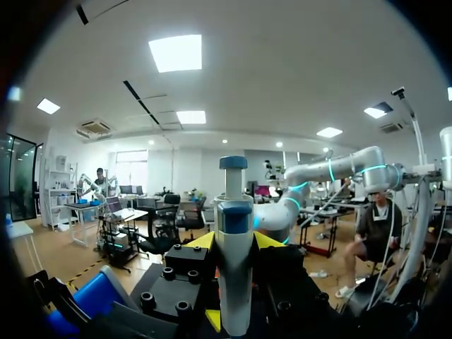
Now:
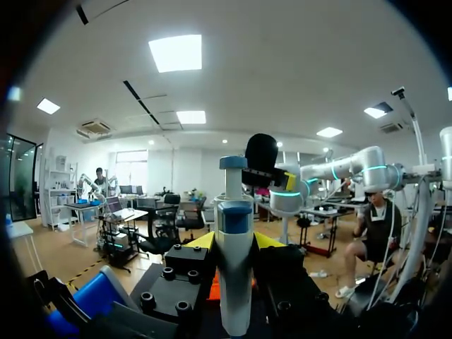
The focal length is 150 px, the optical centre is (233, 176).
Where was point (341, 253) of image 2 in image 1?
[341, 253]
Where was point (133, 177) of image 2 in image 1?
[133, 177]
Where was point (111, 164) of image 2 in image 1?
[111, 164]
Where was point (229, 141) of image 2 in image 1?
[229, 141]
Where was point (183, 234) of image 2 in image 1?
[183, 234]
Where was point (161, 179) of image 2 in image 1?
[161, 179]
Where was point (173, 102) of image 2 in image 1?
[173, 102]
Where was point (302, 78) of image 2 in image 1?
[302, 78]
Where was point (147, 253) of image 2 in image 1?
[147, 253]
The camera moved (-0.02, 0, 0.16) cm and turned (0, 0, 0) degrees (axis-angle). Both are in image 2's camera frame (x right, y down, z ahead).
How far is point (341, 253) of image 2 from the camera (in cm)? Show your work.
In image 1: (341, 253)
Lens distortion: too large to triangulate
Estimated depth ≈ 177.1 cm
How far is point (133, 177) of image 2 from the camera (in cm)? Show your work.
In image 1: (133, 177)
Lens distortion: too large to triangulate
Estimated depth ≈ 480.4 cm
